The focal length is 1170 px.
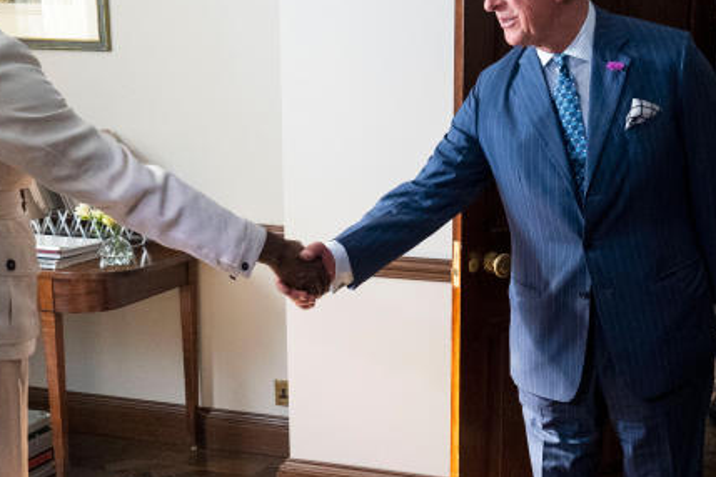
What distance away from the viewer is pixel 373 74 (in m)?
3.66

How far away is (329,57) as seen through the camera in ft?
12.2

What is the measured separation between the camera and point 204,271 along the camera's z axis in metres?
4.46

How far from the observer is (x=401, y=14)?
360cm

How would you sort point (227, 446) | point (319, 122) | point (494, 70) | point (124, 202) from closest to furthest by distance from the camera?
point (124, 202) → point (494, 70) → point (319, 122) → point (227, 446)

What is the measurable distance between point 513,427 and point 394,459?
22.8 inches

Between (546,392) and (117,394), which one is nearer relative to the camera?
(546,392)

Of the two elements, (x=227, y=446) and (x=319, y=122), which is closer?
(x=319, y=122)

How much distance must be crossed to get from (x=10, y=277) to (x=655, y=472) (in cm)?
141

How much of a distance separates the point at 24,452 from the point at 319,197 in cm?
169

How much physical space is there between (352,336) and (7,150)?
1.85 m

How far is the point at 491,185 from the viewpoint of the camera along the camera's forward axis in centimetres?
310

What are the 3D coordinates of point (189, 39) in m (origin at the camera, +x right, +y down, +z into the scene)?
(-0.60, -0.71, 4.37)

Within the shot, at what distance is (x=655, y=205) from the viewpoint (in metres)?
2.49

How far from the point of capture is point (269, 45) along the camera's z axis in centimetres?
425

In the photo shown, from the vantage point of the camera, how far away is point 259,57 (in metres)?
4.28

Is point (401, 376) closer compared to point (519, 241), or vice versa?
point (519, 241)

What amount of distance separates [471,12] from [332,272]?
82 centimetres

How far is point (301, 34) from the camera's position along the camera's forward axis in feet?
12.3

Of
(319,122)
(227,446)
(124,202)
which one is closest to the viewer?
(124,202)

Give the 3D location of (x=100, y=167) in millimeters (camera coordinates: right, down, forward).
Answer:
(-468, -127, 2232)

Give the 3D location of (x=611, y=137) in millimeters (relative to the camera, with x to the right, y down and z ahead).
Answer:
(540, -215, 2472)

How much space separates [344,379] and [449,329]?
0.41 meters
